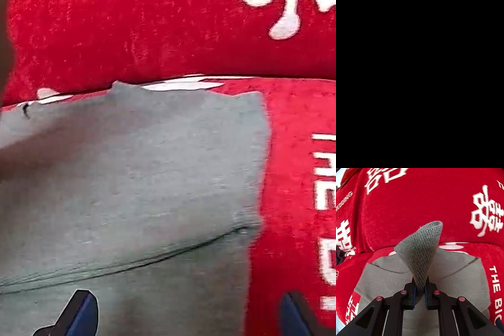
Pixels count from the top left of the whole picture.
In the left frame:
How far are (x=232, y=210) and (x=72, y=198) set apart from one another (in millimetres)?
113

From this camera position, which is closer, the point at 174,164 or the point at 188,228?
the point at 188,228

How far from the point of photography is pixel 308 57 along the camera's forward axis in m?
0.336

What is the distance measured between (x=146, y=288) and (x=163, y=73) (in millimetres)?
294

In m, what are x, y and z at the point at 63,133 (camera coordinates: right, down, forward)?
(-0.099, -0.034, 0.310)

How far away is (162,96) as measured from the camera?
330 millimetres

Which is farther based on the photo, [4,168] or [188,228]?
[4,168]

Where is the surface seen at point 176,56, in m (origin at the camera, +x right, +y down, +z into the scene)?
(0.008, -0.128, 0.370)

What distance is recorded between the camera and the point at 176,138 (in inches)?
10.32

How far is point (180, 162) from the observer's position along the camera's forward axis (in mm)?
234

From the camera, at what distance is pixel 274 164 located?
231 mm

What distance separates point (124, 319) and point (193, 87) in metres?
0.284

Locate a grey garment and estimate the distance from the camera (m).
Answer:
(86, 209), 0.212 m

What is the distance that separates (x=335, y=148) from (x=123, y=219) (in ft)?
0.551

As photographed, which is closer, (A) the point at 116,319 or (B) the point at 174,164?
(A) the point at 116,319

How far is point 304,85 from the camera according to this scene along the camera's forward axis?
34.2cm

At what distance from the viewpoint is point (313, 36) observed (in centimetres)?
31.6

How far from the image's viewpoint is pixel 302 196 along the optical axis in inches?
7.85
